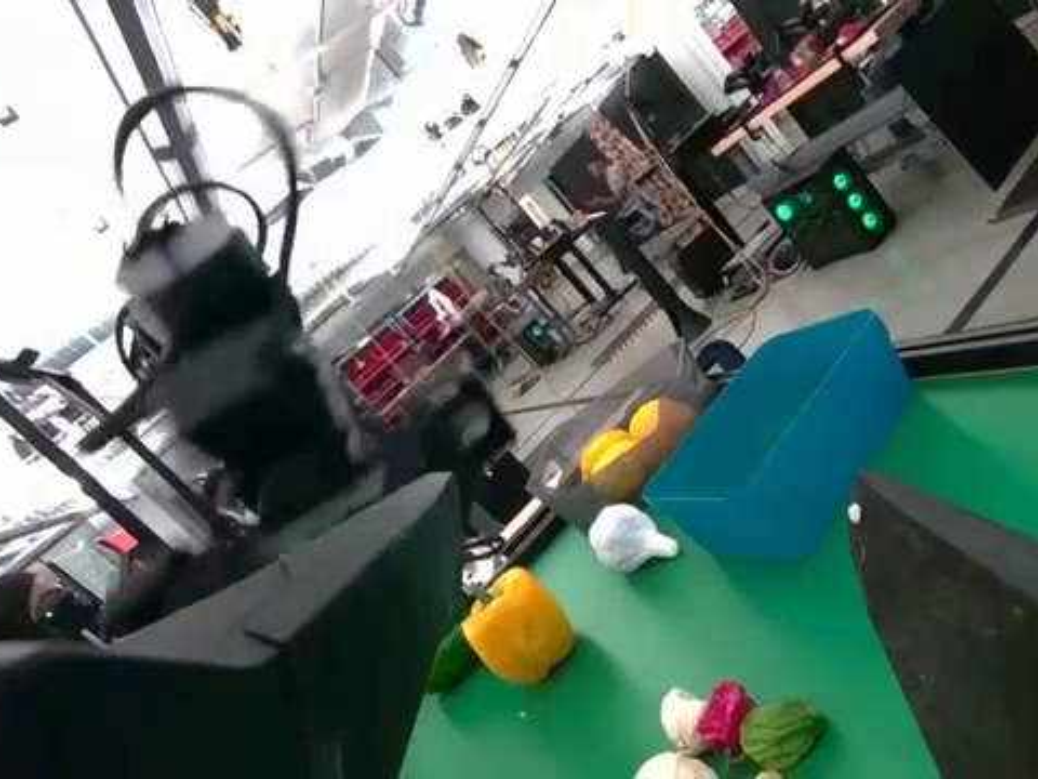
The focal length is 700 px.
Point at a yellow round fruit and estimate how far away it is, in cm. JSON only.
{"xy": [613, 436], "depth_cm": 68.1}
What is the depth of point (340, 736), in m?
0.07
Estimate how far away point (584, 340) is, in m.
4.70
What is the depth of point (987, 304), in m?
2.22
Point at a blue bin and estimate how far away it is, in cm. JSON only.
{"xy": [790, 433], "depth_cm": 43.1}
